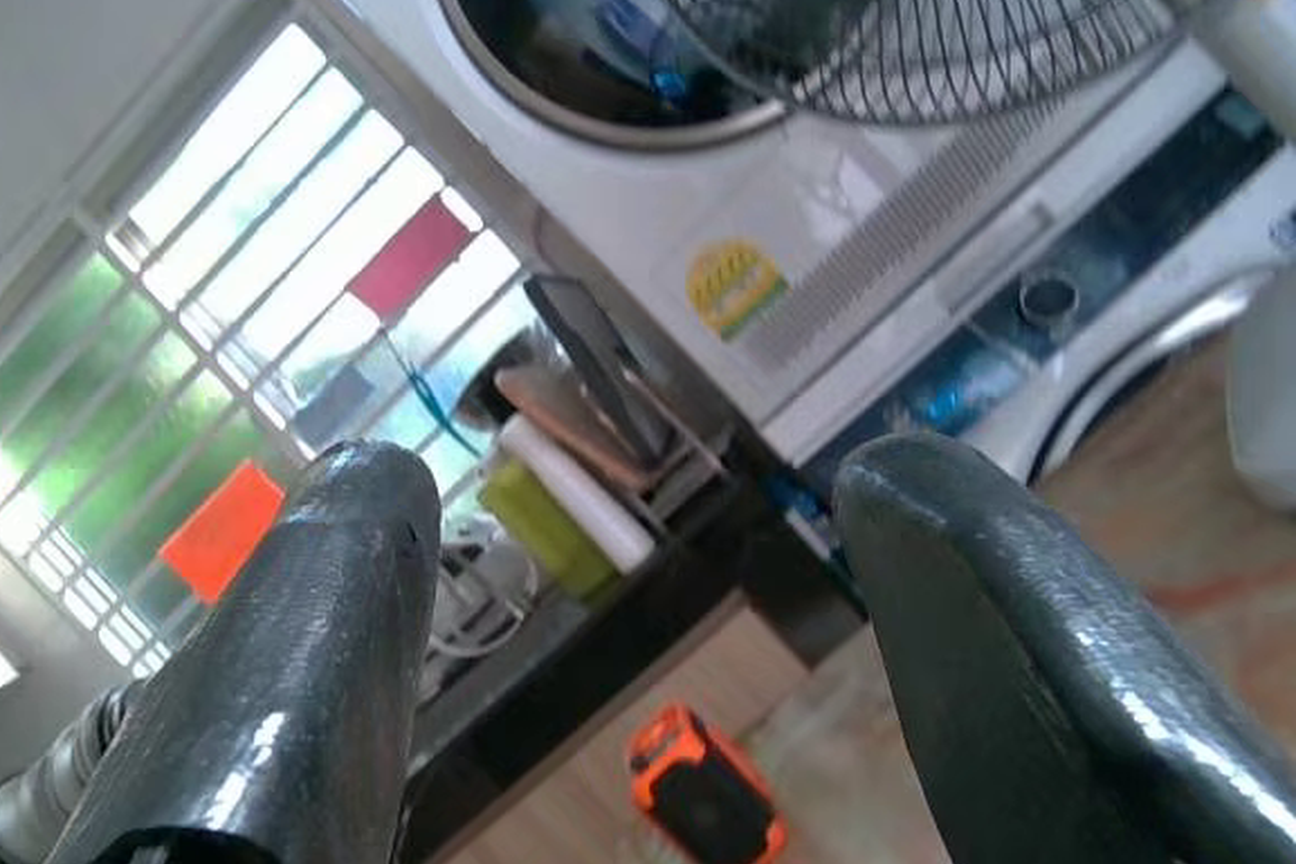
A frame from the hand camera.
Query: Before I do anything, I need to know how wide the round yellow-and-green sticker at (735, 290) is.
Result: 8.7 cm
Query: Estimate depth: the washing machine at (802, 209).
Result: 85.1 cm
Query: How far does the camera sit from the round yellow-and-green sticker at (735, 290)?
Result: 87.3 cm
